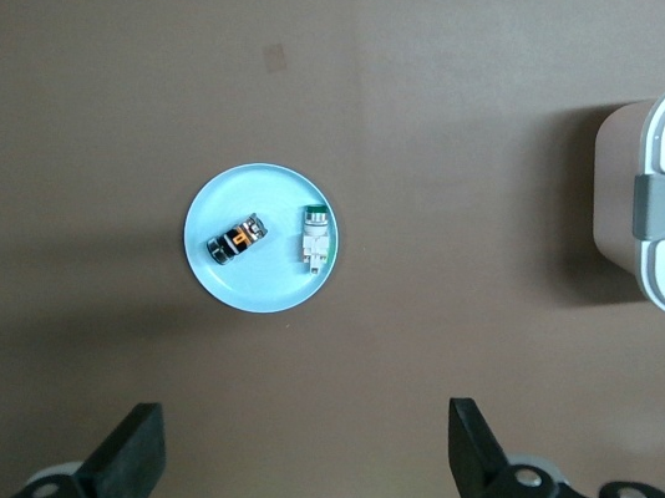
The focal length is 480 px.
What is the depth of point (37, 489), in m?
0.103
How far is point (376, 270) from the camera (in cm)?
61.6
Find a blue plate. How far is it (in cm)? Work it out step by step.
Location: (268, 279)
Endpoints: (184, 237), (338, 237)
Apparent size = 338 − 184 = 154 px
True size ≈ 18.6 cm
Depth = focal length × true size ÷ apparent size = 480 × 18.6 ÷ 154 = 58.0 cm
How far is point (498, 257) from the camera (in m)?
0.618
